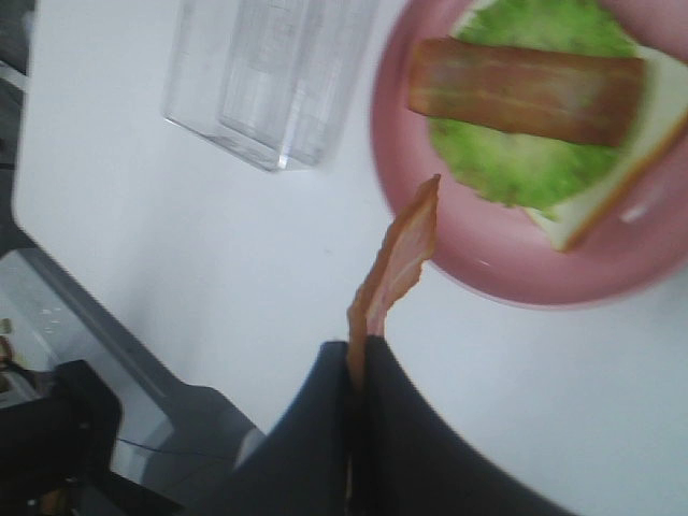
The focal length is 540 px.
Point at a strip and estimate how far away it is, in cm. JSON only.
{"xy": [570, 97], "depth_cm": 27.2}
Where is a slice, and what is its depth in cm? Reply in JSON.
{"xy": [662, 117], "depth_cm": 25.8}
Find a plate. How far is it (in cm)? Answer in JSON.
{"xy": [490, 247], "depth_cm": 32.5}
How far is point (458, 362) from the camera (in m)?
0.350
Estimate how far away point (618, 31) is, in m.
0.262
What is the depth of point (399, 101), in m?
0.346
